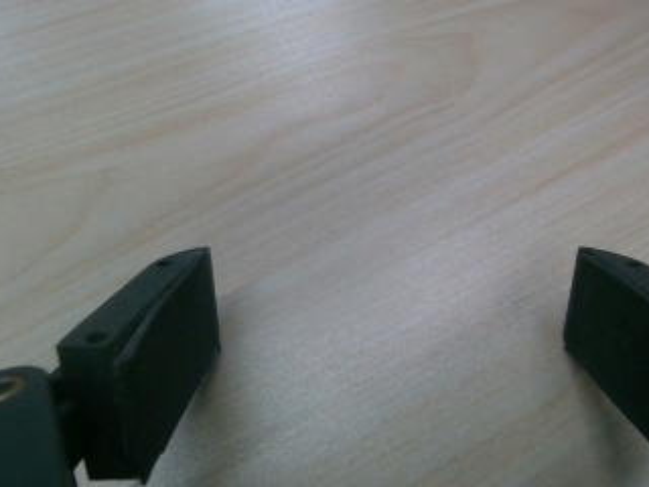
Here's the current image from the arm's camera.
Prompt: Pixel [550, 118] closer than pixel [185, 394]?
Response: No

Prompt: Which has the larger distance to the camera, pixel [643, 394] or pixel [272, 210]?
Response: Pixel [272, 210]

Prompt: Camera distance of pixel [339, 244] in cm?
Response: Approximately 11.5 centimeters

Prompt: How far off is pixel [51, 240] from pixel [343, 341] in cm?
Response: Approximately 8.1 centimeters

Prompt: Between pixel [339, 244] and pixel [272, 210], how far is it in cm?
Response: Approximately 2.1 centimeters

Prompt: Estimate how far from the lens pixel [343, 341] is. (Unit: cm)
Response: Approximately 10.2 centimeters

Prompt: Depth reading at pixel [51, 240] in cm?
Response: Approximately 11.9 centimeters

